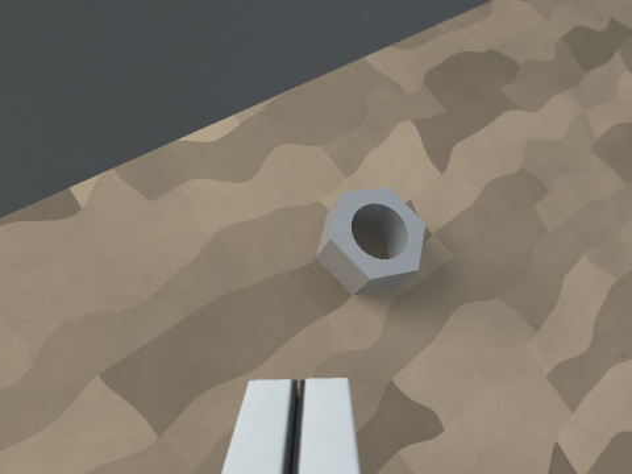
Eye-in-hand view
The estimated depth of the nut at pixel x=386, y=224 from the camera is 20.2 cm.
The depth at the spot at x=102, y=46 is 20.7 cm.
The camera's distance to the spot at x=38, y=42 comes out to 20.0 cm.
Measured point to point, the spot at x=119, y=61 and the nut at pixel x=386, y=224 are 11.3 cm apart.
